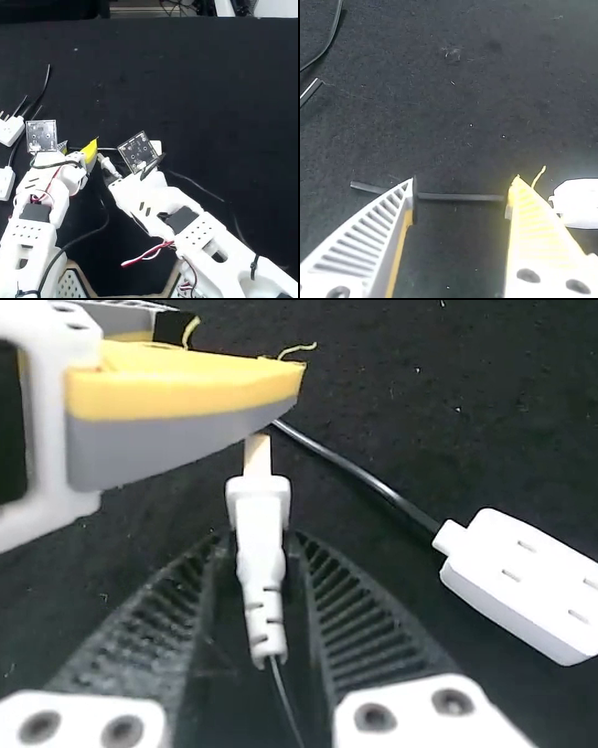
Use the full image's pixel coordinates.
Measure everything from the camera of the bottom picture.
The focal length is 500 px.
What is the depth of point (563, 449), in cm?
19.6
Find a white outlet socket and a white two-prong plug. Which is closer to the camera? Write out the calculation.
White outlet socket: pixel (534, 584), depth ≈ 15.2 cm
White two-prong plug: pixel (257, 522), depth ≈ 11.6 cm
Depths: 11.6 < 15.2
Answer: white two-prong plug
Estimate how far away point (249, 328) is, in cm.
24.3
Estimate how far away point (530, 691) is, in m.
0.157
